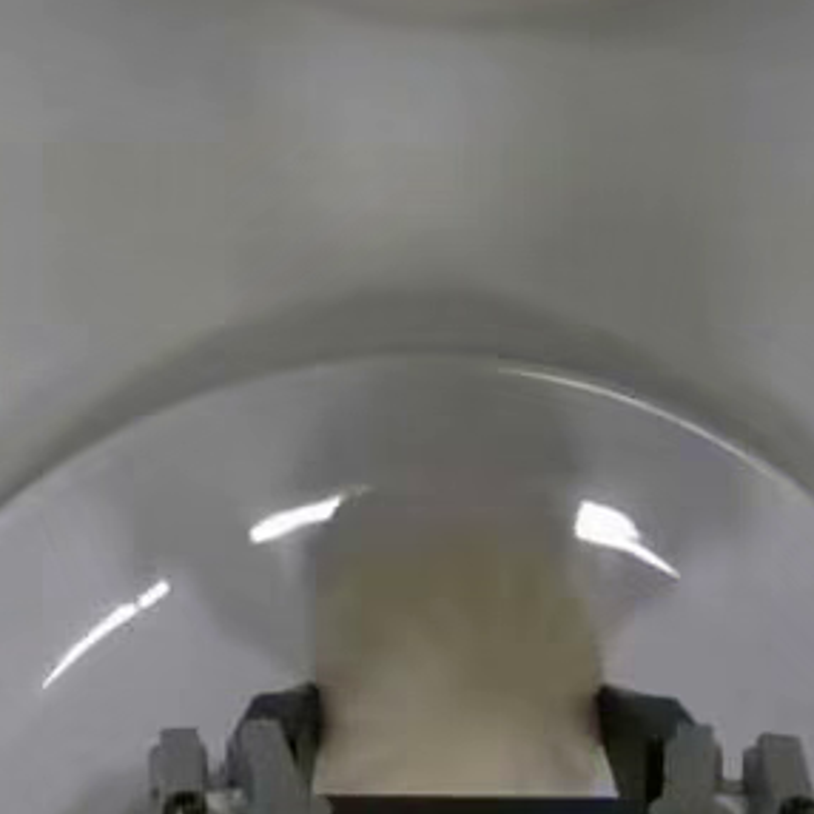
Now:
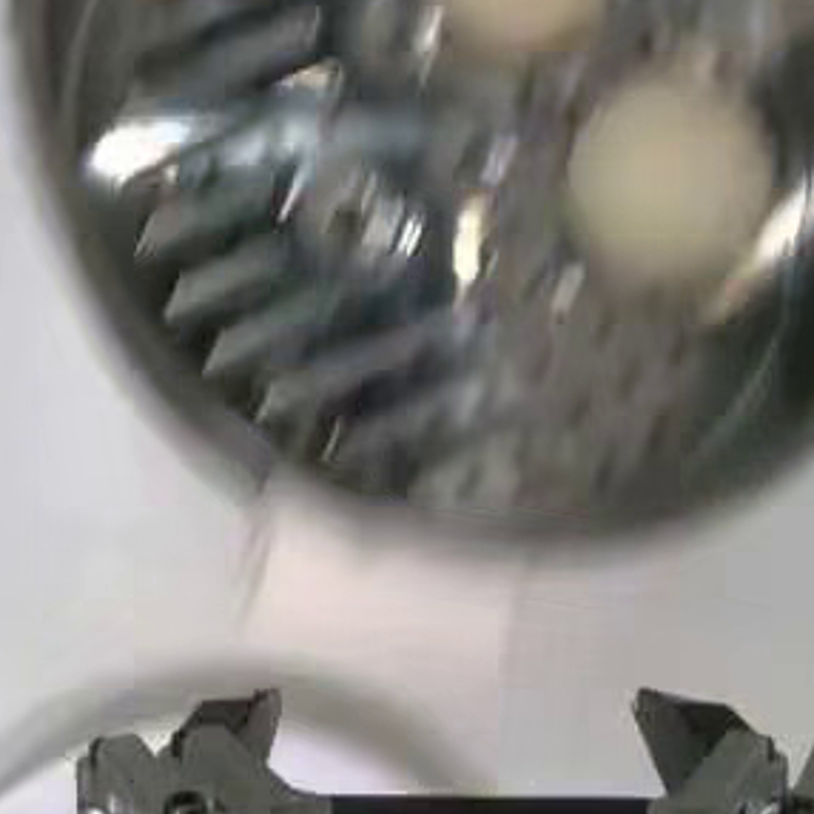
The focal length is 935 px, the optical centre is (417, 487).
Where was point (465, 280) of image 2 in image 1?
out of view
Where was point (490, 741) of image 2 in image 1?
[776, 395]
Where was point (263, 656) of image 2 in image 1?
[345, 319]
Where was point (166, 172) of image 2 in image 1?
out of view
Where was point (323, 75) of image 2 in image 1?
out of view
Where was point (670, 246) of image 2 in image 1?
out of view
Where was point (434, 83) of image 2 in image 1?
out of view
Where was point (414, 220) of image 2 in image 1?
out of view
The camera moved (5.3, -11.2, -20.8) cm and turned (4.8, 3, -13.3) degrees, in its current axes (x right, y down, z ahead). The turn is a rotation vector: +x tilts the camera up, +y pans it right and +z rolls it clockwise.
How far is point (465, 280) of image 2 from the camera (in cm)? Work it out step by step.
Match in image 1: out of view, so can't triangulate
Depth by eye ≈ 34.4 cm
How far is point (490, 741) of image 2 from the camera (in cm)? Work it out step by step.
Match in image 1: (776, 395)
Lens distortion: small
With the camera's turn undone = (776, 395) rotated by (-4.8, -3, 13.3) degrees = (723, 552)
Shift in x = 723 - 490 = 233 px
Pixels from centre = 723 - 417 = 306 px
Depth = (focal length × move right - pixels from centre × move ahead) / shift = (935 × 5.3 - 306 × (-20.8)) / 233 = (4955.5 - (-6364.8)) / 233 = 11320.3 / 233 = 48.6 cm
